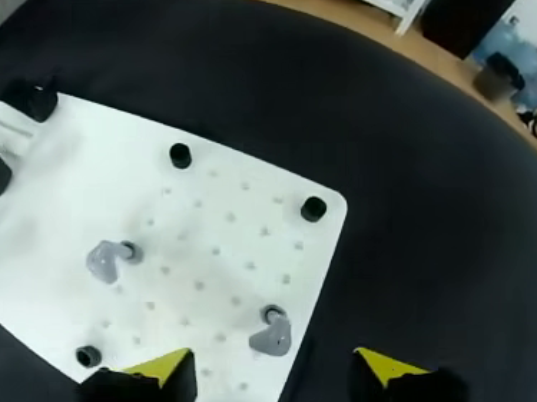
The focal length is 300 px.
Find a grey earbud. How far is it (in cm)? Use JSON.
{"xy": [269, 332], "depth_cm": 12.1}
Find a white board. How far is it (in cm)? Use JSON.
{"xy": [208, 242], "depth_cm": 15.7}
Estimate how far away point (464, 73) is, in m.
1.388
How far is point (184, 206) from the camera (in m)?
0.159
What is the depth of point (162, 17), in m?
0.199
